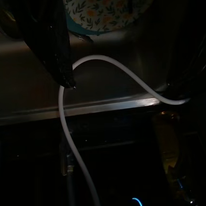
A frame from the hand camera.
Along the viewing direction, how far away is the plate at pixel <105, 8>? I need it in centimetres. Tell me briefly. 41.1 centimeters or so.
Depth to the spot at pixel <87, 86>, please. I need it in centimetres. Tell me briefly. I'd estimate 47.4 centimeters.
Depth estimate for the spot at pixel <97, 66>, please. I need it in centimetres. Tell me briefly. 48.6 centimeters.
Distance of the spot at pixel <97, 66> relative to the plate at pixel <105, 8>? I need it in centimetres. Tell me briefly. Approximately 13.4 centimeters.
